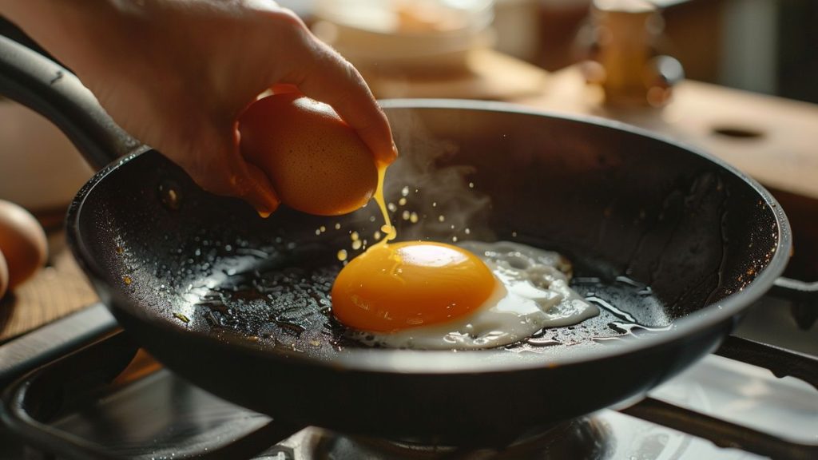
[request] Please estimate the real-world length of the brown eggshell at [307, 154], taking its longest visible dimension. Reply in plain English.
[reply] It's 5.3 cm long.
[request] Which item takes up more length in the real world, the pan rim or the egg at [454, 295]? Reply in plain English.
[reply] The pan rim, in real size.
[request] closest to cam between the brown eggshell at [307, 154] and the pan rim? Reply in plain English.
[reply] The pan rim.
